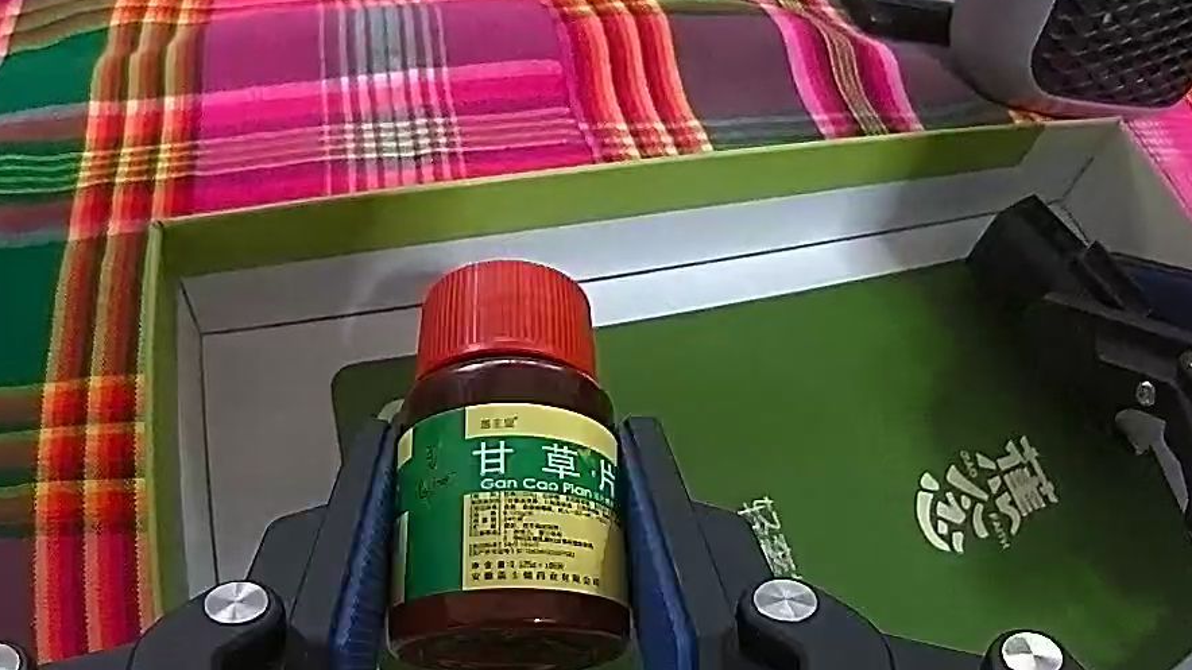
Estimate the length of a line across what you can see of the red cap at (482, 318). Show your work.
Real span ≈ 2.6 cm
Edges: (420, 319), (590, 317)
Span in the image = √((590 − 420)² + (319 − 317)²) = 170 px
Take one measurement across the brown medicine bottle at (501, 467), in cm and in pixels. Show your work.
Real span ≈ 2.9 cm
Edges: (397, 467), (616, 467)
Span in the image = 616 − 397 = 219 px
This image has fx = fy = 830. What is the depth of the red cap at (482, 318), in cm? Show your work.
Distance = focal length × real span / span in the image = 830 × 2.6 / 170 = 12.7 cm
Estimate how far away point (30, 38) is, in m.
0.216
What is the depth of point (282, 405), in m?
0.151
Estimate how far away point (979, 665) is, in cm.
6.8
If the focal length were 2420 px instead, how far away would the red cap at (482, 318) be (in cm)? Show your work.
Distance = focal length × real span / span in the image = 2420 × 2.6 / 170 = 37.0 cm
